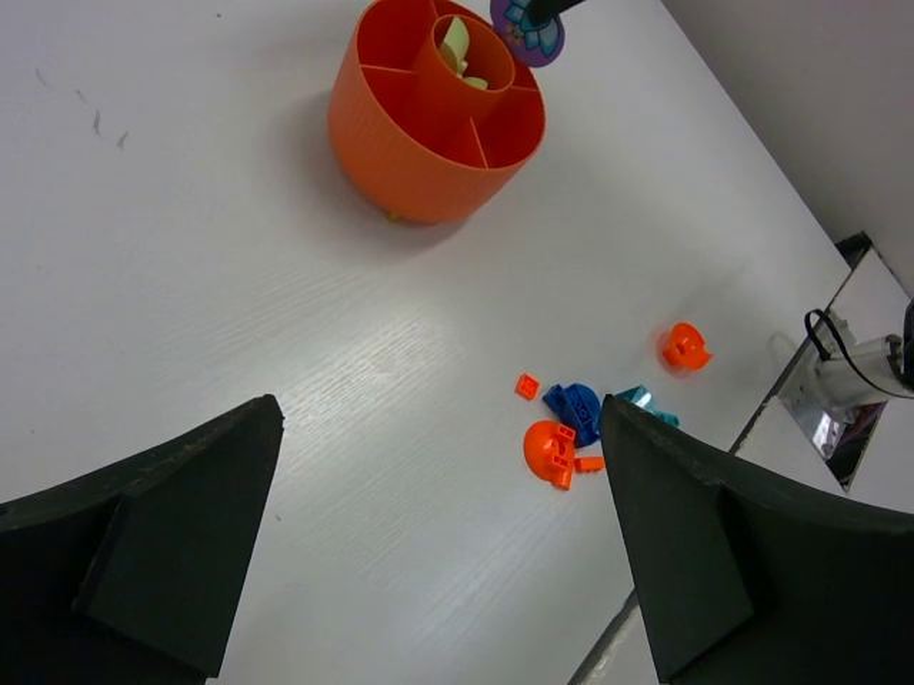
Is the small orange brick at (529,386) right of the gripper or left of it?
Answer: Should be right.
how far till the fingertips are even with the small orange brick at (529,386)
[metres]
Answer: I'd say 0.176 metres.
